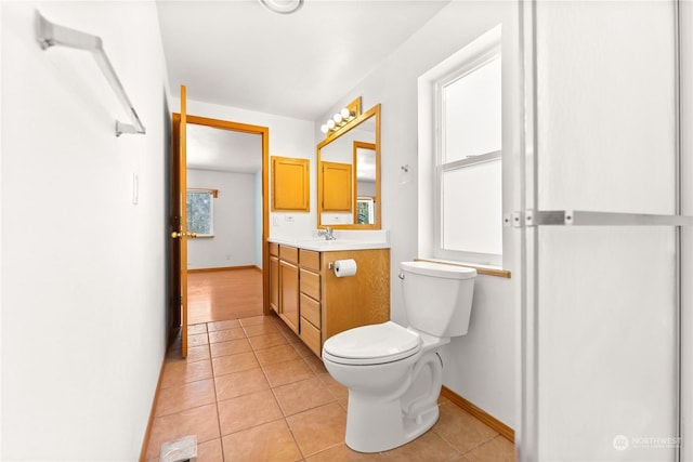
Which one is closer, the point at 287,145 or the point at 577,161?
the point at 577,161

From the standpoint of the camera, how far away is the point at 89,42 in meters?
0.51

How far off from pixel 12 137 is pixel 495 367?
1814mm

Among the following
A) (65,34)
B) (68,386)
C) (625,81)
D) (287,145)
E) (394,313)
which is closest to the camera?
(65,34)

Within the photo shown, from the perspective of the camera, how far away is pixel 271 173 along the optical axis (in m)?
3.46

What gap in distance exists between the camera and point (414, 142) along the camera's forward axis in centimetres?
203

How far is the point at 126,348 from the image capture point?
108cm

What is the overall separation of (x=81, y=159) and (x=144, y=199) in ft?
3.10

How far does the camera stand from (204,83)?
274cm

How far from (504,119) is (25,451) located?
1781 millimetres

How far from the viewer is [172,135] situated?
2.99 m

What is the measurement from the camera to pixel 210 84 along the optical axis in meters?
2.76

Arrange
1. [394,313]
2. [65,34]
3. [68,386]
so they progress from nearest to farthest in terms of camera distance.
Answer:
[65,34], [68,386], [394,313]

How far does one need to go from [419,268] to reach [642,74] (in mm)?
1115

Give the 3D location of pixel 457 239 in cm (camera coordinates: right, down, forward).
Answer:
(68, 5, 188)

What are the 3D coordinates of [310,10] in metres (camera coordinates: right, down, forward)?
(-0.21, -1.30, 1.82)

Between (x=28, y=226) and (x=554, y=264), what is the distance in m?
0.88

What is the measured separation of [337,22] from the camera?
194cm

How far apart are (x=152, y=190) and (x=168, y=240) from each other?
107cm

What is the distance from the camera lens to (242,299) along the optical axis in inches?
165

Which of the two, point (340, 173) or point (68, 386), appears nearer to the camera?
point (68, 386)

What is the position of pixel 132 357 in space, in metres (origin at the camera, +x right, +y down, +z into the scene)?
(-0.82, 0.48, 1.18)
